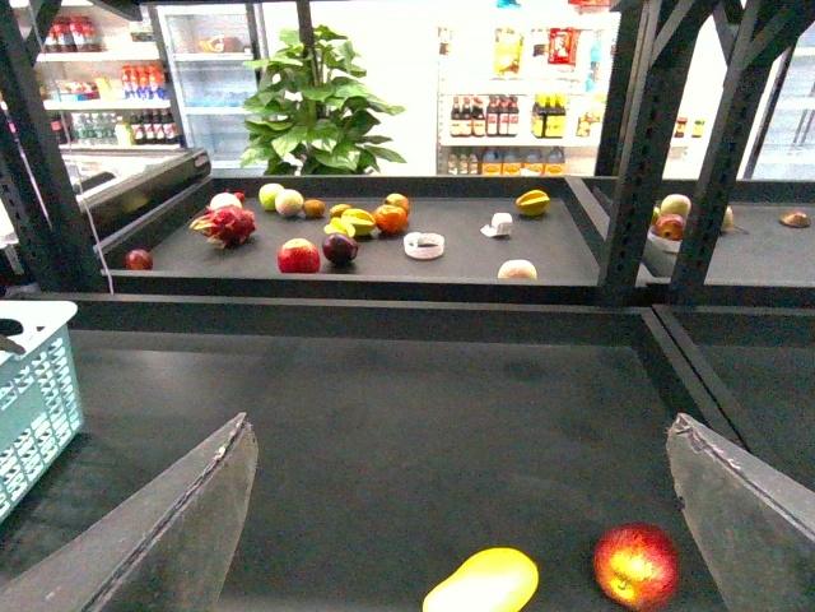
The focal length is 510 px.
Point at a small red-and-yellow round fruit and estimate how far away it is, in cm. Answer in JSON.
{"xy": [634, 564], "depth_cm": 47.8}
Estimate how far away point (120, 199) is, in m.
1.223
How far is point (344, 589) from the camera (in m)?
0.527
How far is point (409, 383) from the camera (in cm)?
81.5
